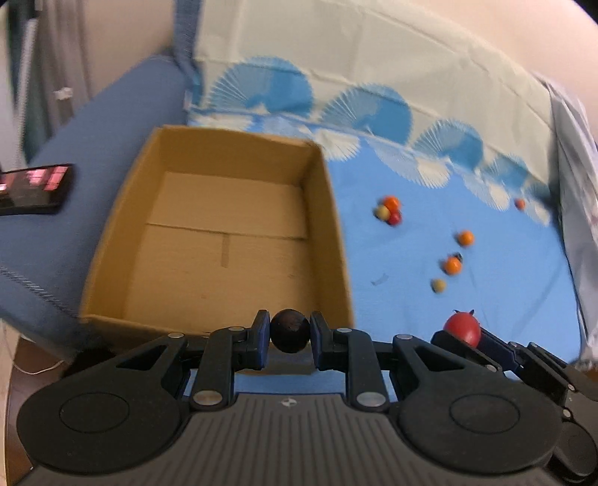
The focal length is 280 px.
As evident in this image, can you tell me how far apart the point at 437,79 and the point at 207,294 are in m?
0.768

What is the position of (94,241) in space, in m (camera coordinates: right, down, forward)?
(-0.246, -0.012, 0.285)

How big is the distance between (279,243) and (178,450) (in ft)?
1.307

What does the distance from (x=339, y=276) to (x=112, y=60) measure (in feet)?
3.370

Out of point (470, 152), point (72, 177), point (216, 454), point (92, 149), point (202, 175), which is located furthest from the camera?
point (470, 152)

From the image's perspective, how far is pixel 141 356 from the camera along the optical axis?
0.255 feet

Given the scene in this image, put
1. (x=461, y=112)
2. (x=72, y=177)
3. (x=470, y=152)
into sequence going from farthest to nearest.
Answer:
(x=470, y=152) > (x=461, y=112) > (x=72, y=177)

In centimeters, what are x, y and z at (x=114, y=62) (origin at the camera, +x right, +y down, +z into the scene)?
(-62.1, -65.9, 65.5)

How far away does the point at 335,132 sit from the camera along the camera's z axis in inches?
27.24

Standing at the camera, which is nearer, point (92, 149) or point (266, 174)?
point (92, 149)

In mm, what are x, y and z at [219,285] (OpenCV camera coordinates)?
(-100, 48, 376)

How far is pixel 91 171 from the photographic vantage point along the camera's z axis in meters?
0.294

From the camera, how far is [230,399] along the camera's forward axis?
6.1 cm

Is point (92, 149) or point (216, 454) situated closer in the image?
point (216, 454)

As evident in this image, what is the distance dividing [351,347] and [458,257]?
1.743 feet

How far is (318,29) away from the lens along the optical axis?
50.7 cm

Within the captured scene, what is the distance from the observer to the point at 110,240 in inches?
10.76

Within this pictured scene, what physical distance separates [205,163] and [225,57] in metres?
0.319

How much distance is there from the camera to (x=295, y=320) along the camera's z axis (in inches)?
5.41

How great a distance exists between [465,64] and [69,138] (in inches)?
36.68

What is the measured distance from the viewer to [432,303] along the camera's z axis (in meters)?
0.454

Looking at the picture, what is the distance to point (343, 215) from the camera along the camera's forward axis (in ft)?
1.773

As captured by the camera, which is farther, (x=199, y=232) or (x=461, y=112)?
(x=461, y=112)
